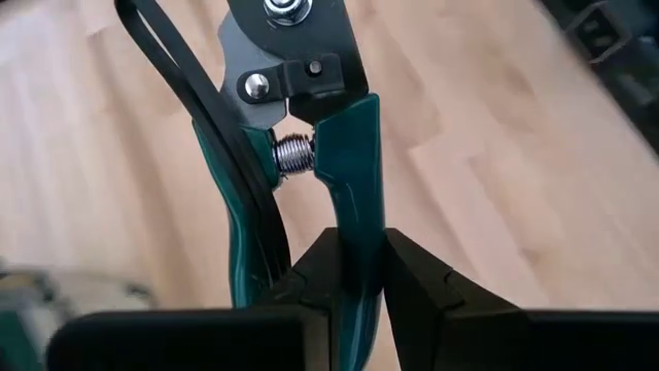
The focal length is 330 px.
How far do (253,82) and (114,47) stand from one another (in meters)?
0.442

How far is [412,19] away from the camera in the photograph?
1.206 ft

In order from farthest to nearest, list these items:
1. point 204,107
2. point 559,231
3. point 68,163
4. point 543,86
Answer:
point 68,163 > point 543,86 > point 559,231 > point 204,107

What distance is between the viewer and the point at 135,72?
0.402 metres

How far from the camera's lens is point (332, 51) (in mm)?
81

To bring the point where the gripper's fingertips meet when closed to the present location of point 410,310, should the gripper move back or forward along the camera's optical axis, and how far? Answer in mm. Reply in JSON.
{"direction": "back", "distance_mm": 36}

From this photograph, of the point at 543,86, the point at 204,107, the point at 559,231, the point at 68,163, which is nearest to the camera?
the point at 204,107

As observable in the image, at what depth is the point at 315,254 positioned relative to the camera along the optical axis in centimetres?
8.5

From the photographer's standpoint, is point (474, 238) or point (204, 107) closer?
point (204, 107)

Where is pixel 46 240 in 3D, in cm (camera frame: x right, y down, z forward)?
(-32.2, 5.9, 37.2)

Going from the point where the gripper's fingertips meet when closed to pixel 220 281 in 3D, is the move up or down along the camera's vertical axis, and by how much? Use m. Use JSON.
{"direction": "down", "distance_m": 0.075}

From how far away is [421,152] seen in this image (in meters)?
0.336

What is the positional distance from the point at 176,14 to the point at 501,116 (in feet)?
1.310

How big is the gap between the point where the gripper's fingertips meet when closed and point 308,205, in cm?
23.2

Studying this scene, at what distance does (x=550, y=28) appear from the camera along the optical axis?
1.131 feet

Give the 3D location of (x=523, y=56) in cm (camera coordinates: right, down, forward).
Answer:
(19.8, -13.7, 34.2)

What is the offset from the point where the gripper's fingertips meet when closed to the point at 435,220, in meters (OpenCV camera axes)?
(0.088, 0.011, 0.211)

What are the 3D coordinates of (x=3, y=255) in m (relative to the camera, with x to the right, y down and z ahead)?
(-0.373, 0.075, 0.375)

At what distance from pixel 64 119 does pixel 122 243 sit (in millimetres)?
181

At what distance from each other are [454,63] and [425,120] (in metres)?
0.071

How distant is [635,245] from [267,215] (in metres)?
0.354

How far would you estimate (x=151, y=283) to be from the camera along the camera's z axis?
1.129 feet

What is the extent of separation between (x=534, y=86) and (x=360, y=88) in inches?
12.99

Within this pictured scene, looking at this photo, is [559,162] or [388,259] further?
[559,162]

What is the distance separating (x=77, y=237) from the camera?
367mm

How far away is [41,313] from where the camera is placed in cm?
23.5

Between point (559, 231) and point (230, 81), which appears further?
point (559, 231)
